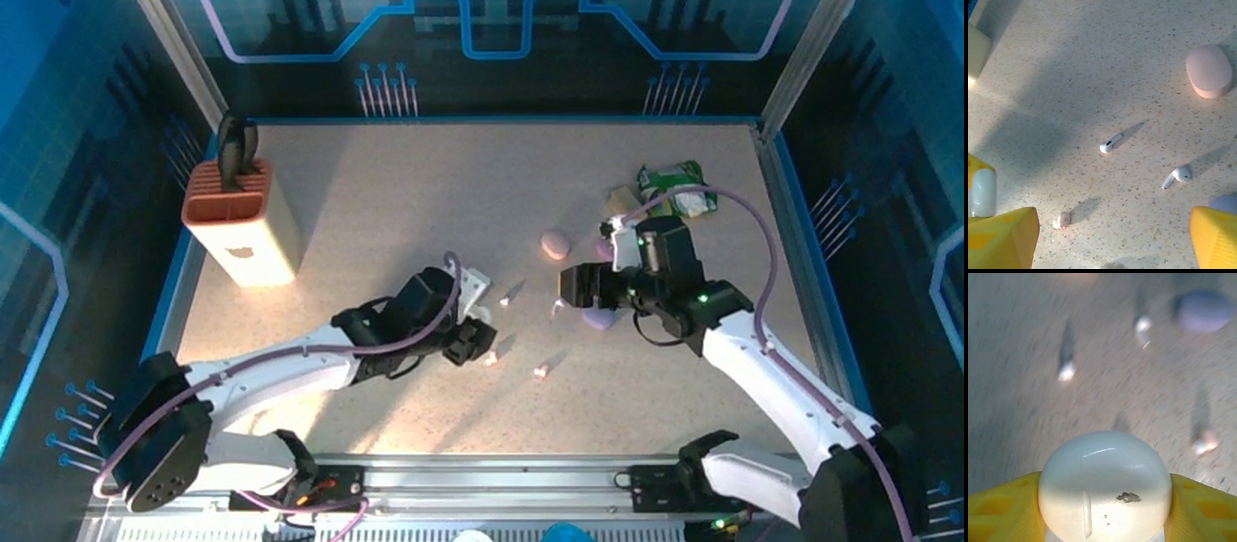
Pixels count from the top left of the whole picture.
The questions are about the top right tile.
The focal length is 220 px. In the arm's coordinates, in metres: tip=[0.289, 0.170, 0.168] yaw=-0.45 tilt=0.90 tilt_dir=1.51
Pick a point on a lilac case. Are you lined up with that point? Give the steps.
Lilac case: at (1233, 206)
Spot straight below the gripper: (1179, 217)
Offset right in the image ≈ 0.050 m
Offset up in the image ≈ 0.009 m
Image right, in the arm's axes = (cos(yaw), sin(yaw)) = (cos(-0.45), sin(-0.45)) = (0.900, -0.435)
Image up, in the arm's axes = (-sin(yaw), cos(yaw)) = (0.435, 0.900)
Move = offset right × image right + offset up × image up = 0.050 × (0.900, -0.435) + 0.009 × (0.435, 0.900) = (0.049, -0.014) m
Goal = tip + move = (0.289, 0.170) + (0.049, -0.014) = (0.338, 0.156) m
Distance to move = √(0.049² + (-0.014)²) = 0.051 m
Lined up (within 0.02 m)? 0.051 ≥ 0.02, so no
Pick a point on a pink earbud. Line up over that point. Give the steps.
Pink earbud: at (1062, 220)
Spot straight below the gripper: (1179, 217)
Offset right in the image ≈ -0.141 m
Offset up in the image ≈ -0.003 m
Image right, in the arm's axes = (cos(yaw), sin(yaw)) = (cos(-0.45), sin(-0.45)) = (0.900, -0.435)
Image up, in the arm's axes = (-sin(yaw), cos(yaw)) = (0.435, 0.900)
Move = offset right × image right + offset up × image up = -0.141 × (0.900, -0.435) + (-0.003) × (0.435, 0.900) = (-0.128, 0.059) m
Goal = tip + move = (0.289, 0.170) + (-0.128, 0.059) = (0.161, 0.229) m
Distance to move = √((-0.128)² + 0.059²) = 0.141 m
Lined up before moving (within 0.02 m)? 0.141 ≥ 0.02, so no
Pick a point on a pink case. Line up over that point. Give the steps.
Pink case: at (1209, 71)
Spot straight below the gripper: (1179, 217)
Offset right in the image ≈ 0.052 m
Offset up in the image ≈ 0.144 m
Image right, in the arm's axes = (cos(yaw), sin(yaw)) = (cos(-0.45), sin(-0.45)) = (0.900, -0.435)
Image up, in the arm's axes = (-sin(yaw), cos(yaw)) = (0.435, 0.900)
Move = offset right × image right + offset up × image up = 0.052 × (0.900, -0.435) + 0.144 × (0.435, 0.900) = (0.109, 0.107) m
Goal = tip + move = (0.289, 0.170) + (0.109, 0.107) = (0.398, 0.277) m
Distance to move = √(0.109² + 0.107²) = 0.153 m
Lined up before moving (within 0.02 m)? 0.153 ≥ 0.02, so no
